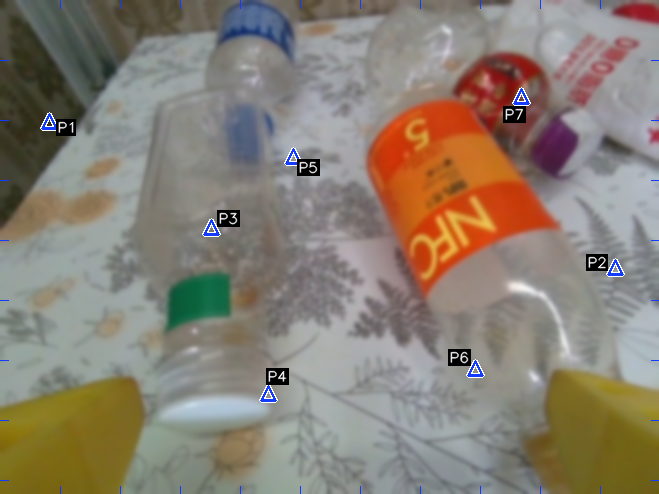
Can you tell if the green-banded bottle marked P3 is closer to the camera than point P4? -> Nope
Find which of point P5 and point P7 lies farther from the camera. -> point P5
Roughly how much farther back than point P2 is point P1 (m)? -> 0.191
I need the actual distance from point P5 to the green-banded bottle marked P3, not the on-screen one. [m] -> 0.114
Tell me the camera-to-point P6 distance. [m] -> 0.140
